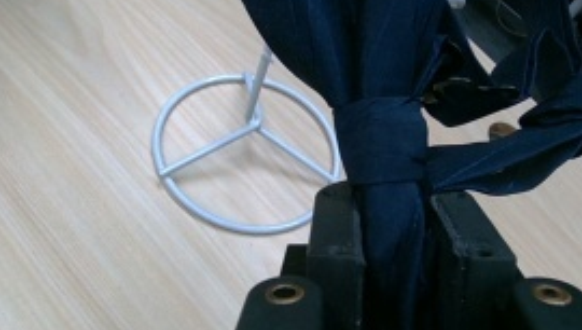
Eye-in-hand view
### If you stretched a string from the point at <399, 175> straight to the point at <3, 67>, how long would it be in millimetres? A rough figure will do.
334

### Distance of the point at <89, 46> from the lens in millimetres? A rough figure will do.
367

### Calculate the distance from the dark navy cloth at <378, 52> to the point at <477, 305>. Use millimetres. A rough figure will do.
46

